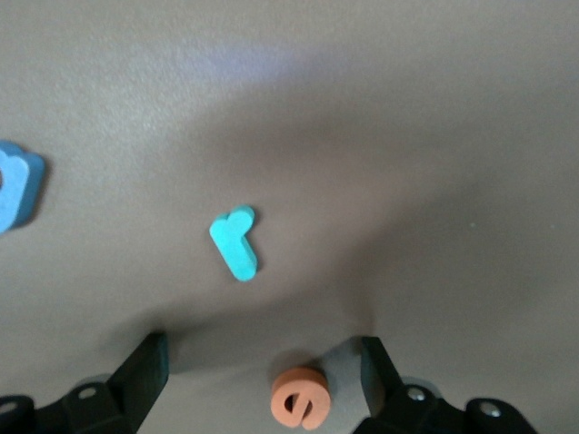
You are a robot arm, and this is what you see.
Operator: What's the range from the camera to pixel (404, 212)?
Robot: About 134 mm.
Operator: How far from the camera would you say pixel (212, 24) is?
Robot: Its depth is about 116 mm.
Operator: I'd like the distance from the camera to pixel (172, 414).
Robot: Its depth is about 154 mm.
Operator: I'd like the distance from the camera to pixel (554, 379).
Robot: Depth: 157 mm.
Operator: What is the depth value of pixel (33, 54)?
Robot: The camera is 116 mm from pixel (33, 54).
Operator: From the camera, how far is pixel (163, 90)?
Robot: Depth: 120 mm.
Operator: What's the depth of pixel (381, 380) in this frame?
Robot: Looks like 116 mm.
